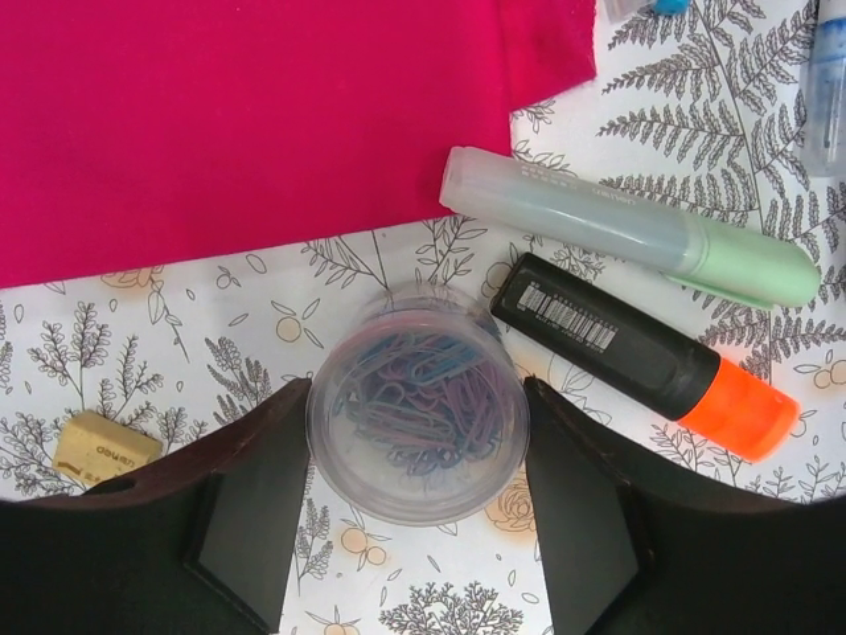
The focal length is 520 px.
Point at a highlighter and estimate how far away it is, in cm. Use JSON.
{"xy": [648, 360], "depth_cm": 16.7}
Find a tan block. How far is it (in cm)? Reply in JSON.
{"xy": [98, 450], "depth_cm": 18.8}
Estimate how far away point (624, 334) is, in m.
0.167
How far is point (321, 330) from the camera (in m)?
0.186
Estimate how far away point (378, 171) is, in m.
0.159
